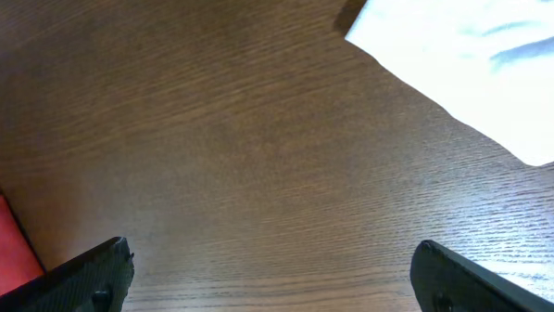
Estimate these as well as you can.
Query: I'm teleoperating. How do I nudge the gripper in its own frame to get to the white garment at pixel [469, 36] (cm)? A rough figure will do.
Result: right by 11 cm; up by 6 cm; forward by 11 cm
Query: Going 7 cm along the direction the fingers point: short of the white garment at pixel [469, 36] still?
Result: yes
